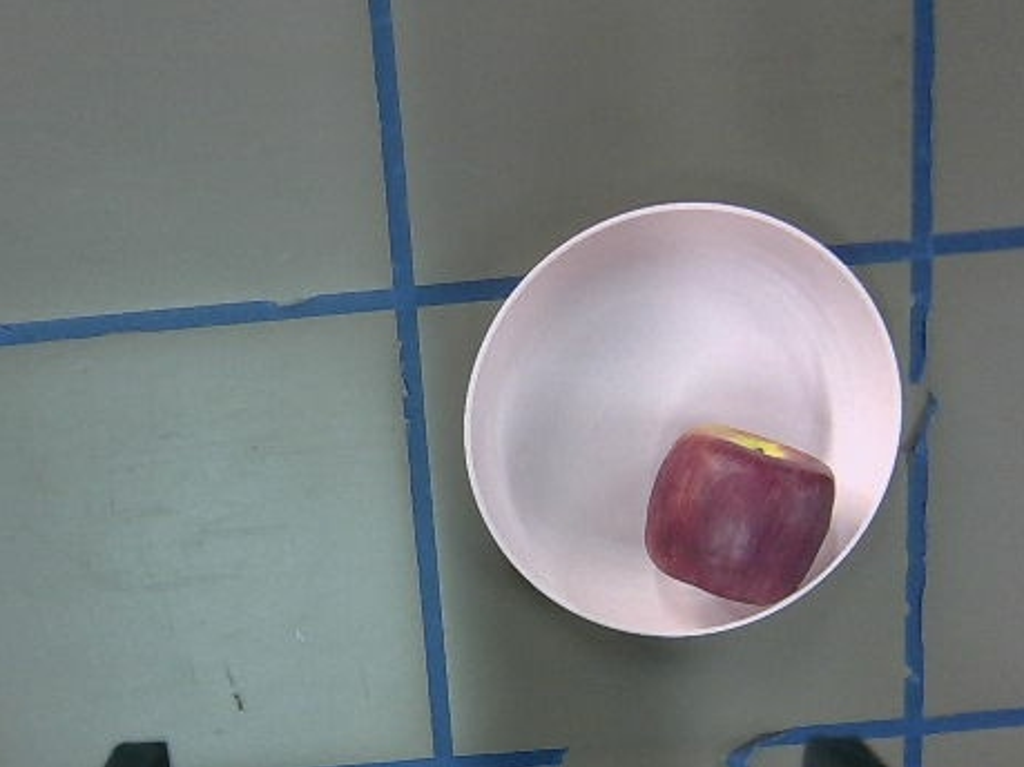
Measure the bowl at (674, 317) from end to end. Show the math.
Real size ~ 19.6 cm
Edge pixels: (465, 420), (900, 420)
Size in the image = 900 - 465 = 435 px
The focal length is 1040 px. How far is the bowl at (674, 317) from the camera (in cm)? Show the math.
Depth = focal length * real size / size in the image = 1040 * 19.6 / 435 = 46.9 cm
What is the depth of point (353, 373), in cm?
49.1
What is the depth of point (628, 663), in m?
0.52
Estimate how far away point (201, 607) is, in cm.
51.6
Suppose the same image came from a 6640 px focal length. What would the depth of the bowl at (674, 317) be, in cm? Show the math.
Depth = focal length * real size / size in the image = 6640 * 19.6 / 435 = 299.2 cm
